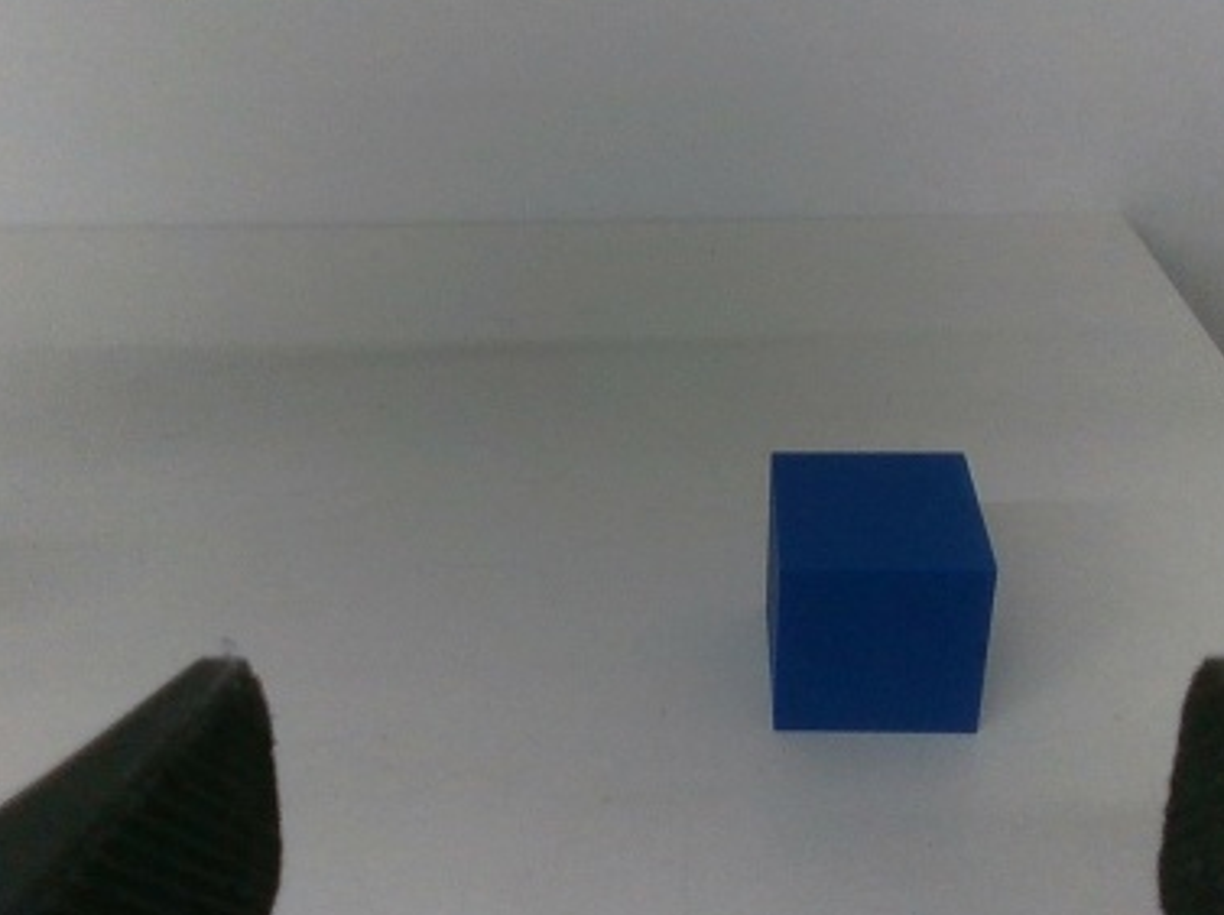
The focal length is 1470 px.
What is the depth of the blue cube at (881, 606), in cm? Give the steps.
True size ≈ 6.8 cm
Edges: (881, 452), (881, 731)
Size in pixels = 731 − 452 = 279 px
Distance from the camera = focal length × true size ÷ size in pixels = 1470 × 6.8 ÷ 279 = 35.8 cm
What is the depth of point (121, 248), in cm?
60.8
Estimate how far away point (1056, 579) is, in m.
0.420
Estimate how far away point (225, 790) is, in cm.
10.6
